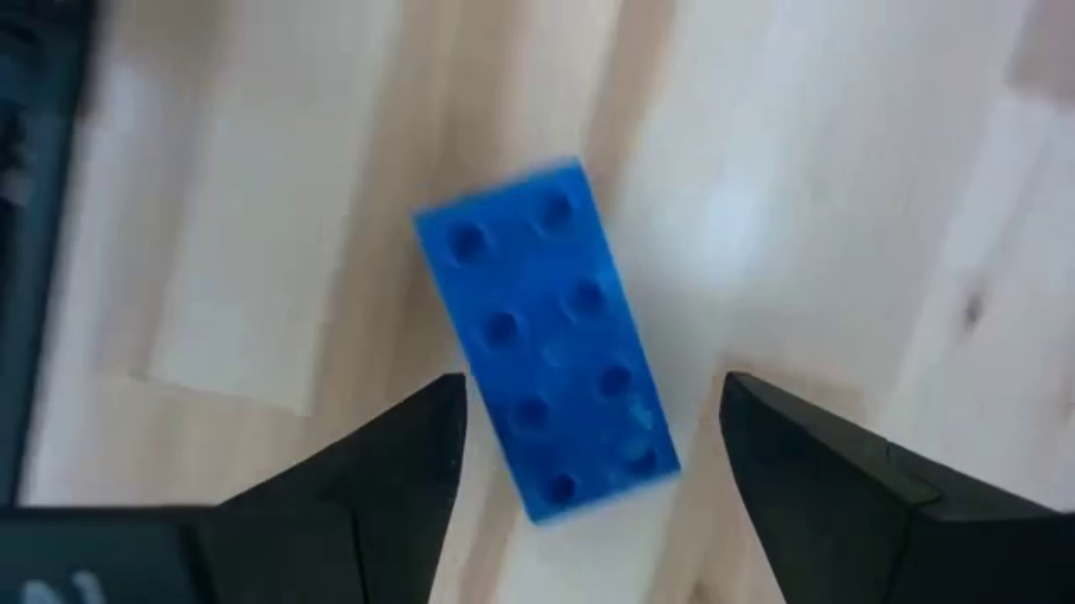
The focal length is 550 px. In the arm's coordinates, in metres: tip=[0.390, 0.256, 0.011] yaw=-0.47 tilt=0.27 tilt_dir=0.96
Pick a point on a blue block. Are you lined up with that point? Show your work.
Blue block: pixel (546, 336)
Going straight down, the gripper lands at: (597, 397)
Offset right in the image ≈ -0.010 m
Offset up in the image ≈ 0.014 m
Image right, in the arm's axes = (cos(yaw), sin(yaw)) = (cos(-0.47), sin(-0.47)) = (0.892, -0.453)
Image up, in the arm's axes = (-sin(yaw), cos(yaw)) = (0.453, 0.892)
Move = offset right × image right + offset up × image up = -0.010 × (0.892, -0.453) + 0.014 × (0.453, 0.892) = (-0.003, 0.017) m
Goal = tip + move = (0.390, 0.256) + (-0.003, 0.017) = (0.387, 0.273) m
Length of the move = √((-0.003)² + 0.017²) = 0.017 m
Lined up (within 0.02 m)? 0.017 < 0.02, so yes
